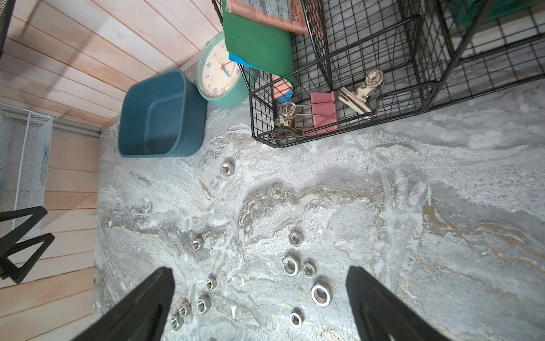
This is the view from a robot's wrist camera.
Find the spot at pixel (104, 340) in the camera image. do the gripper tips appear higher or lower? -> higher
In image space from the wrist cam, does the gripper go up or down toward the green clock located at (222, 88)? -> up
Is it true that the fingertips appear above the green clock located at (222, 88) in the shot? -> nope
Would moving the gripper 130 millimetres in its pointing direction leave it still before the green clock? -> yep
